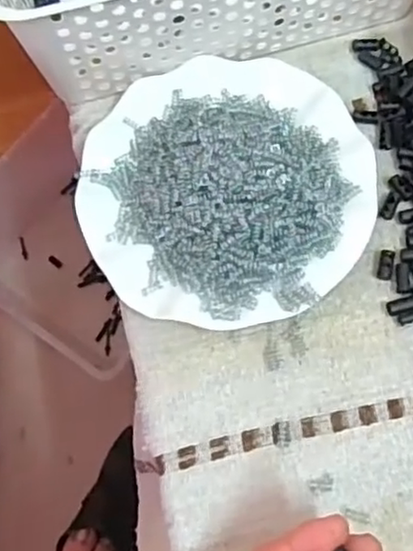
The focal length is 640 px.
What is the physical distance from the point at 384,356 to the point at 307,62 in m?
0.215

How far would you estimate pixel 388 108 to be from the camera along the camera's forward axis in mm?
425

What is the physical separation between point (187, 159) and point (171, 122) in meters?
0.045

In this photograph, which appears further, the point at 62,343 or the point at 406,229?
the point at 62,343

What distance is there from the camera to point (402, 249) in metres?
0.401

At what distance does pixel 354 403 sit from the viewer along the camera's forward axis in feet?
1.240

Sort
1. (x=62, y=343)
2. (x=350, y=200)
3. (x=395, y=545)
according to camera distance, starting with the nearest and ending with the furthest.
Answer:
1. (x=395, y=545)
2. (x=350, y=200)
3. (x=62, y=343)

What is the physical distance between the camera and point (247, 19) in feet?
1.307

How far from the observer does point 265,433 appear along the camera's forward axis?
37.6 cm

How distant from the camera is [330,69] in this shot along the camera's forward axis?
0.444 metres

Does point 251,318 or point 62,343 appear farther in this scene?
point 62,343

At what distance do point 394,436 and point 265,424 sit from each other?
74 mm

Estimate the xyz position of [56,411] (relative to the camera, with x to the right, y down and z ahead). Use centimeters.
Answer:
(-18.9, 17.0, 86.9)

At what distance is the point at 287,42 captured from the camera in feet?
1.438

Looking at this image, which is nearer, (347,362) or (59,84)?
(347,362)

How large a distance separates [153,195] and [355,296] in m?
0.141

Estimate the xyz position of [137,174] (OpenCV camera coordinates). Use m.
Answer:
(-0.044, -0.065, 0.409)

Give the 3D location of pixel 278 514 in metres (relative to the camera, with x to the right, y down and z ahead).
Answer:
(0.040, 0.128, 0.362)

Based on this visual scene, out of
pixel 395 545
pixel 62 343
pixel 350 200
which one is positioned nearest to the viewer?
pixel 395 545

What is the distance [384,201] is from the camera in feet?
1.347

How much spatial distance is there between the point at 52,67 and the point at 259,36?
0.139 metres

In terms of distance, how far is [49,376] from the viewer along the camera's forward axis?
0.869m

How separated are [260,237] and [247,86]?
117 millimetres
